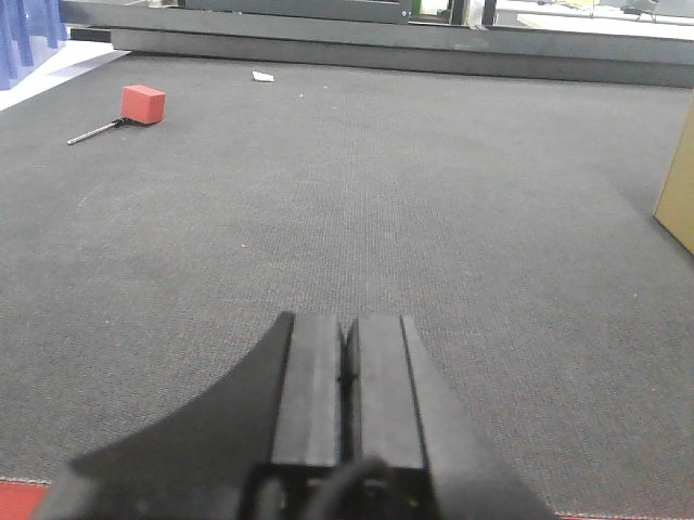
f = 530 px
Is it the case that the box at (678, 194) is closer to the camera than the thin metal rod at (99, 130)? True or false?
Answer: true
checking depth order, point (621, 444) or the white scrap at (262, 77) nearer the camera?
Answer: point (621, 444)
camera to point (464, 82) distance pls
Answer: about 37.2 in
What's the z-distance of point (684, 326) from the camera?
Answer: about 13.3 in
